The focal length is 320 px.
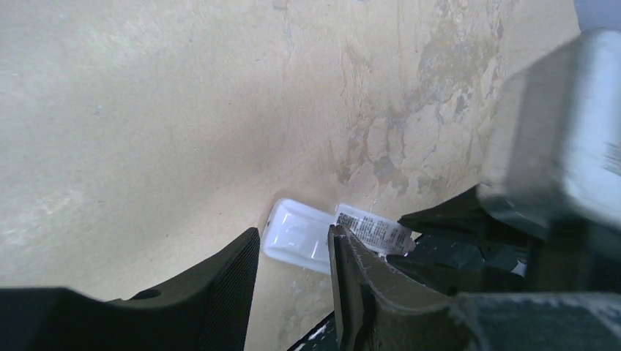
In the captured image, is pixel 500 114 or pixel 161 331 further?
pixel 500 114

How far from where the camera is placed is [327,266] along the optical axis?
0.27m

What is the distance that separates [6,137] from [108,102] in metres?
0.06

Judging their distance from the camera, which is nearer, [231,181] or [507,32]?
[231,181]

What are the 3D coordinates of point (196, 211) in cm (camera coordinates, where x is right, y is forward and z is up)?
(-8.9, 23.5, -2.5)

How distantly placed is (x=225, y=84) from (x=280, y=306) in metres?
0.19

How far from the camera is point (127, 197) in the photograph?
0.21 metres

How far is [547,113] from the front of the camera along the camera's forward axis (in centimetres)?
6.4

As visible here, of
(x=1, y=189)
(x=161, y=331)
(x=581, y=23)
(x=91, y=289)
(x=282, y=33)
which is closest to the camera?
(x=161, y=331)

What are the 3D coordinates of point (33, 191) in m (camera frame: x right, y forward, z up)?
(-0.174, 0.192, -0.008)

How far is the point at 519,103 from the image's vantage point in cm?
7.4

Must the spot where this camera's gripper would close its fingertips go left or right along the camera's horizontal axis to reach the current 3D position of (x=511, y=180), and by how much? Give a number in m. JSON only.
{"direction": "right", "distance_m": 0.050}

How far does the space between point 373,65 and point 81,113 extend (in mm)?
237

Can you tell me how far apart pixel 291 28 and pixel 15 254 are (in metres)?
0.25

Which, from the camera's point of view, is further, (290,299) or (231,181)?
(290,299)

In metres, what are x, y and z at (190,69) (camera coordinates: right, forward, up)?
(-0.091, 0.228, 0.079)

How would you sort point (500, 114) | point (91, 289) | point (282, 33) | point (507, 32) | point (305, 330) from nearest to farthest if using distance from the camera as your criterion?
1. point (500, 114)
2. point (91, 289)
3. point (282, 33)
4. point (305, 330)
5. point (507, 32)

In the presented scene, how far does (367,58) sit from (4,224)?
29.4 cm

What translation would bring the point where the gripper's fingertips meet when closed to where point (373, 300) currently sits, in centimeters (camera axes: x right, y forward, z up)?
(2.0, -8.0, -0.2)

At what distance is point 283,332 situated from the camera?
27.0 centimetres

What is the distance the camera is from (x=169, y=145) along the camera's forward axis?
0.737 feet

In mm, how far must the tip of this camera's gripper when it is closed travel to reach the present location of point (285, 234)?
99

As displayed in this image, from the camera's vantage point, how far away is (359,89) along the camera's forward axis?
0.958 ft

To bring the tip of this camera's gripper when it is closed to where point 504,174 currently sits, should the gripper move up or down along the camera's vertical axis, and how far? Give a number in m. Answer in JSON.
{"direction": "up", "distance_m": 0.025}

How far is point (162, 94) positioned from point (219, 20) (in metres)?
0.07

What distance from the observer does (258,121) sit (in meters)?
0.25

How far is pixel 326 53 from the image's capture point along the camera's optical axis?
10.87 inches
